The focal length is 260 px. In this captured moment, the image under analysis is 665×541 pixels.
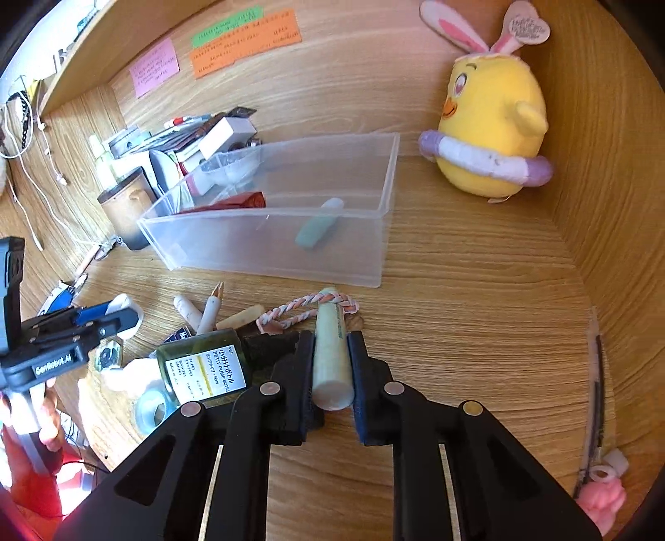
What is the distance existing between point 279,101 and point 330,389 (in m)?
0.419

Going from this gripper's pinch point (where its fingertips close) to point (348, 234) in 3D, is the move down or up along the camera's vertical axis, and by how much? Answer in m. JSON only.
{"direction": "up", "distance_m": 0.063}

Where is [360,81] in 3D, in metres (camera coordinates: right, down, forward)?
(0.047, -0.283, 0.293)

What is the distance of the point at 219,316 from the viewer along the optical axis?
0.691ft

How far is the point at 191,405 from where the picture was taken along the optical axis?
65mm

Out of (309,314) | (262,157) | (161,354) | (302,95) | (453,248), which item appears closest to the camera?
(161,354)

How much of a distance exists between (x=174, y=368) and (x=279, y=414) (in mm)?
86

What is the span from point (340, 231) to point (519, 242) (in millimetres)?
184

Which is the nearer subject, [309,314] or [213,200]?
[309,314]

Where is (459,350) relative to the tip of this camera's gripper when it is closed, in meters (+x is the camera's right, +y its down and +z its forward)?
(0.086, 0.013, 0.020)

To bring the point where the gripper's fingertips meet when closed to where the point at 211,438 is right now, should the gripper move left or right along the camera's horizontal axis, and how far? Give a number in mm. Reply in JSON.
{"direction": "left", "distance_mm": 37}

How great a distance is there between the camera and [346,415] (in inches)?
5.39

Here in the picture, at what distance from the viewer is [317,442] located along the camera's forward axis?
0.420 feet

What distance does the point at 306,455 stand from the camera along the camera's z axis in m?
0.123

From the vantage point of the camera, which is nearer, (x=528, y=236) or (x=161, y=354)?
(x=161, y=354)

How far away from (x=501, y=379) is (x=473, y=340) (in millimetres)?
35

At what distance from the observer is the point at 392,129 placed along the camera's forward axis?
1.110 feet

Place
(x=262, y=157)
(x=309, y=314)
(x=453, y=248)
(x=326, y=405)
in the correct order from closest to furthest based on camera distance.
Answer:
(x=326, y=405)
(x=309, y=314)
(x=453, y=248)
(x=262, y=157)

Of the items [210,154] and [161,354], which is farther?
[210,154]

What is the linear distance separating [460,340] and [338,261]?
105 millimetres

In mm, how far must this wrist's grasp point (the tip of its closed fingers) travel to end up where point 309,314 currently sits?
61

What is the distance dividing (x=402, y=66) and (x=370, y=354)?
366 millimetres

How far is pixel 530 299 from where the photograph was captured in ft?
0.520

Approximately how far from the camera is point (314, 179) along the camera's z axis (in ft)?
1.018

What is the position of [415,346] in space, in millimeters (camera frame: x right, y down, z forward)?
(58, 47, 159)

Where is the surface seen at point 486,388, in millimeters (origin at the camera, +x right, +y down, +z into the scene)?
(98, 70, 127)

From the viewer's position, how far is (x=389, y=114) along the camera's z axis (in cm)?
32.2
